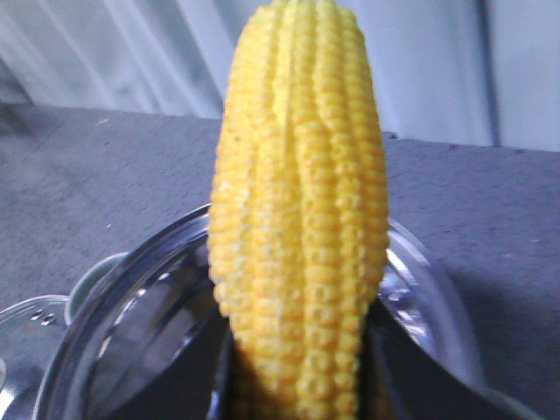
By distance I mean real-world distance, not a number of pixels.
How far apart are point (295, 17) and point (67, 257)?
0.54 m

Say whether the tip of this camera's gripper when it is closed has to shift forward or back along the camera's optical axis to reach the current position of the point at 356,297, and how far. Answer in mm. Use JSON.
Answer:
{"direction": "back", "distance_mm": 31}

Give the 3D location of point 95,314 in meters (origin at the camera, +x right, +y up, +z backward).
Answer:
(-0.122, -0.074, -0.281)

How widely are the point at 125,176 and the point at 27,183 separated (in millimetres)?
215

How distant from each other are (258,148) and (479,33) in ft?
1.22

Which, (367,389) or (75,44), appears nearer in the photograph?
(367,389)

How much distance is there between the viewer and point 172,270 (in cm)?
30.1

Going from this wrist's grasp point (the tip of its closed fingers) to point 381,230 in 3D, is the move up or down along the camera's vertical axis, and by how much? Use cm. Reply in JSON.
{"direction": "up", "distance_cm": 2.5}

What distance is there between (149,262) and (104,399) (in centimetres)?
8.8

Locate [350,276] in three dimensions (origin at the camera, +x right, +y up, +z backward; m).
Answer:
(0.013, -0.015, -0.086)

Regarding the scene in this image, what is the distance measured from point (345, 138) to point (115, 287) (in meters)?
0.25

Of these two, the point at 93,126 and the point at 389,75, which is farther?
the point at 93,126

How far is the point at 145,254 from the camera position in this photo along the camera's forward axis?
0.31 metres

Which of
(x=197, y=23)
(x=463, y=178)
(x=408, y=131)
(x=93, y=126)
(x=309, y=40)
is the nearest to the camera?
(x=309, y=40)

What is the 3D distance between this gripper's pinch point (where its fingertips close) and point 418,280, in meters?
0.13

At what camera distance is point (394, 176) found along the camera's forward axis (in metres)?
0.47

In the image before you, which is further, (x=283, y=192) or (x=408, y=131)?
(x=408, y=131)

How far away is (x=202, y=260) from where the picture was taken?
0.31 m

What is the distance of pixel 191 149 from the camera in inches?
25.33

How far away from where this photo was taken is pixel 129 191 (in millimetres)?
615

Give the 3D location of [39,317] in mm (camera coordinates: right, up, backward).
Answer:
(-275, -131, -488)

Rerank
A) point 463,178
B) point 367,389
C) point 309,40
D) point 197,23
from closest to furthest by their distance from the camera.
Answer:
point 367,389 < point 309,40 < point 463,178 < point 197,23

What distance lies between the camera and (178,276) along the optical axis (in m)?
0.30

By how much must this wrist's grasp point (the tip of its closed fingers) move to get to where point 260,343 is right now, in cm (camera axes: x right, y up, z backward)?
(-0.5, 0.4, 3.3)

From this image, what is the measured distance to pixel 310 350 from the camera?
82 mm

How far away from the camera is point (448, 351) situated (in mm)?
195

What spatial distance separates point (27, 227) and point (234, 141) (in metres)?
0.65
